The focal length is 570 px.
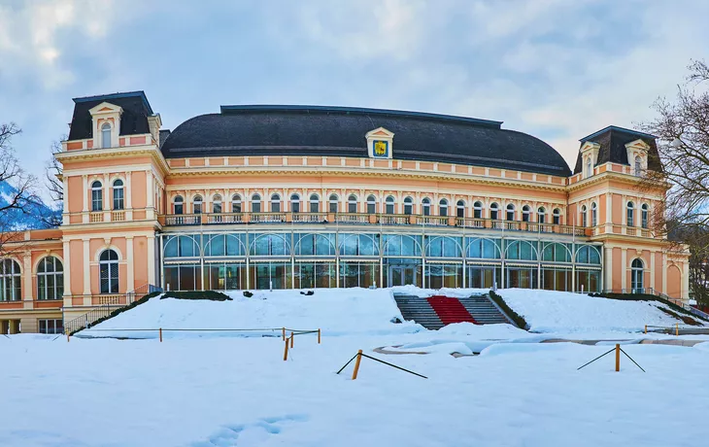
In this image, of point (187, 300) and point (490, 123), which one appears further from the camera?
point (490, 123)

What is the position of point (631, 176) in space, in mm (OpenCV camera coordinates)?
(22432, -3811, 45812)

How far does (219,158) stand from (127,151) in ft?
23.9

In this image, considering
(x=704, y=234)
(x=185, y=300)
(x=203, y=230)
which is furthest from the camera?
(x=203, y=230)

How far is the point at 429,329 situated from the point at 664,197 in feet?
42.0

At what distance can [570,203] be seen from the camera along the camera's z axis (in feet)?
164

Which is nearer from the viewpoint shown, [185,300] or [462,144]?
[185,300]

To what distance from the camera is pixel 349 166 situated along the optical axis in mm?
44188

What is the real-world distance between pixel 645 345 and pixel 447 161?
30609 millimetres

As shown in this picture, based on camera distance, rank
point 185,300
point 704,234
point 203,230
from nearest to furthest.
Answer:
point 704,234
point 185,300
point 203,230

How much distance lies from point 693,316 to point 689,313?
1.14 feet

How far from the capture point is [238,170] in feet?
142

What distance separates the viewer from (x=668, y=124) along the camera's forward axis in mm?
24500

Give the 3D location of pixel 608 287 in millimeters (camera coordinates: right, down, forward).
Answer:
(20435, 5118, 45562)

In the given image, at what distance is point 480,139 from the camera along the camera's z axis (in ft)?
166

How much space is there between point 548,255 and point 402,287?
47.7ft

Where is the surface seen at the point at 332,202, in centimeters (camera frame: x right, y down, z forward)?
(-172, -165, 4466)

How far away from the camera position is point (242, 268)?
39.2 metres

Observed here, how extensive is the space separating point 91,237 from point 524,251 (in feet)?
103

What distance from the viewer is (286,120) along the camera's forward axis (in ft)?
156

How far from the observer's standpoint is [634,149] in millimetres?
46781

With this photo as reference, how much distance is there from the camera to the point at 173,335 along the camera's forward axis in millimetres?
26188

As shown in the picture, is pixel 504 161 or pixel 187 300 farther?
pixel 504 161
